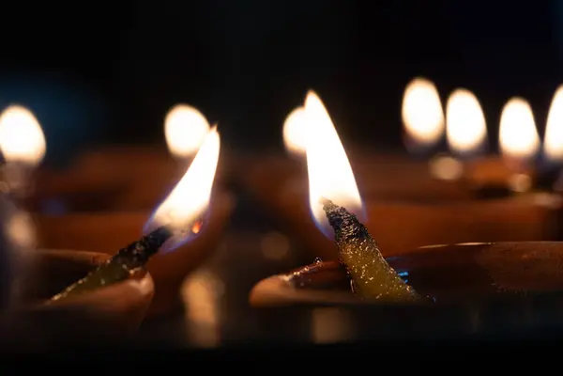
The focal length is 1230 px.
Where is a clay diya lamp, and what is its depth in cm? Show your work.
Pixel: (402, 210)
Endpoints: (247, 181), (556, 224)
Size in the image = √((556 - 247)² + (224 - 181)²) = 312 px
Actual size ≈ 6.6 cm
Distance from the camera = focal length × actual size / size in the image = 1230 × 6.6 / 312 = 26.0 cm
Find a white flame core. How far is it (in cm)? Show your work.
Pixel: (327, 164)
Endpoints: (311, 91), (331, 236)
Size in the image = √((331 - 311)² + (236 - 91)²) = 146 px
Actual size ≈ 2.5 cm
Distance from the camera = focal length × actual size / size in the image = 1230 × 2.5 / 146 = 21.1 cm
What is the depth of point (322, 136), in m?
0.22
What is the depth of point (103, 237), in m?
0.25
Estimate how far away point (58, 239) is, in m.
0.25
